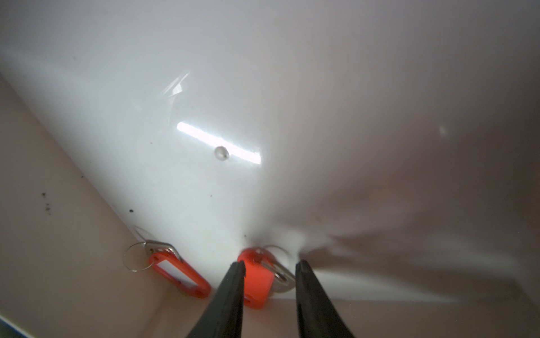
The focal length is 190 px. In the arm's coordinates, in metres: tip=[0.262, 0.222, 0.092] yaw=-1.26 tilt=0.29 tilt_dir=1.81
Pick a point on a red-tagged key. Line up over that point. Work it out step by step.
Red-tagged key: at (256, 280)
Spot straight below the gripper: (268, 270)
Gap right in the image ~ -0.007 m
Gap up in the image ~ -0.010 m
Image right, in the arm's axes = (cos(yaw), sin(yaw)) = (cos(-1.26), sin(-1.26)) = (0.306, -0.952)
Image up, in the arm's axes = (-sin(yaw), cos(yaw)) = (0.952, 0.306)
Move = gap right * image right + gap up * image up = -0.007 * (0.306, -0.952) + (-0.010) * (0.952, 0.306) = (-0.012, 0.004) m
Goal = tip + move = (0.262, 0.222) + (-0.012, 0.004) = (0.250, 0.226) m
Length of the move = sqrt((-0.012)**2 + 0.004**2) = 0.013 m
Lined up already (within 0.02 m)? 0.013 < 0.02, so yes
